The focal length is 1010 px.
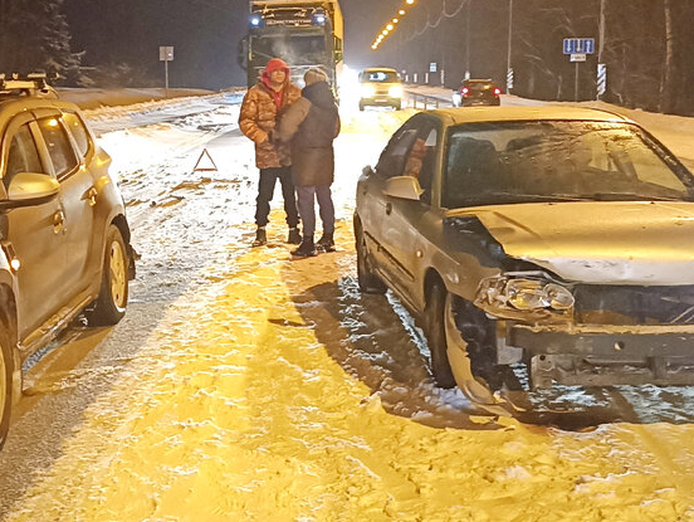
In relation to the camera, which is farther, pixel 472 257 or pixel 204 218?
pixel 204 218

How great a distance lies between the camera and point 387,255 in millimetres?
7298

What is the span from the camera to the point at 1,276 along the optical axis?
4.81m

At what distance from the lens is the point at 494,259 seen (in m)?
5.14

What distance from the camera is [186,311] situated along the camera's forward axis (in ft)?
25.1

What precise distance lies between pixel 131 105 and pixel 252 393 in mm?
39274

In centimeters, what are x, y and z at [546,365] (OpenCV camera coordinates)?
(93, 49, 501)

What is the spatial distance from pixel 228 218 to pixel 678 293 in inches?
319

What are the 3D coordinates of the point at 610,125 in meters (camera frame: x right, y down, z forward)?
(1.73, -0.91, 6.96)

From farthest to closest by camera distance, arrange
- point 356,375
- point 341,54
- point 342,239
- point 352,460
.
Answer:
point 341,54 → point 342,239 → point 356,375 → point 352,460

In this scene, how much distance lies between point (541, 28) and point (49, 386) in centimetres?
7226

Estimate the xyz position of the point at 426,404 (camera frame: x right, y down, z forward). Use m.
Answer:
(0.42, 0.76, 5.62)

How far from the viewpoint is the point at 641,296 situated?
196 inches

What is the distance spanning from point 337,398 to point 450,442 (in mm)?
832

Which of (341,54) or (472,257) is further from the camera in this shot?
(341,54)

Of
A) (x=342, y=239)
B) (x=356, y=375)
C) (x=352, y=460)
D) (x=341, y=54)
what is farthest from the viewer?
(x=341, y=54)

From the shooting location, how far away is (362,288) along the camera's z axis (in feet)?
27.7

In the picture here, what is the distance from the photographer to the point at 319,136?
9.77 meters

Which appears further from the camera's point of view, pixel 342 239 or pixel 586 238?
pixel 342 239

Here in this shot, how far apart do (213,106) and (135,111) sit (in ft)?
19.7

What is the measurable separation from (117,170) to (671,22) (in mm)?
29526

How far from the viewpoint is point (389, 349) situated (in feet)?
22.1

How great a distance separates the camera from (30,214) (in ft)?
18.1
